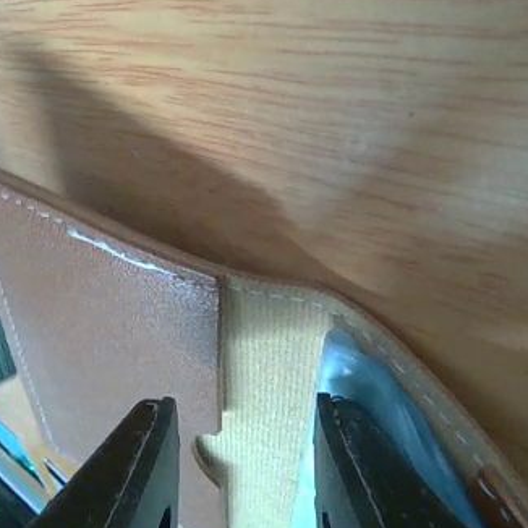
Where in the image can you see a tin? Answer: I can't tell, because I don't see any tin.
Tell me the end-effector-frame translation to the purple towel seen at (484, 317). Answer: The camera can't see the purple towel from here.
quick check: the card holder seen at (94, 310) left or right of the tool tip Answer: Left
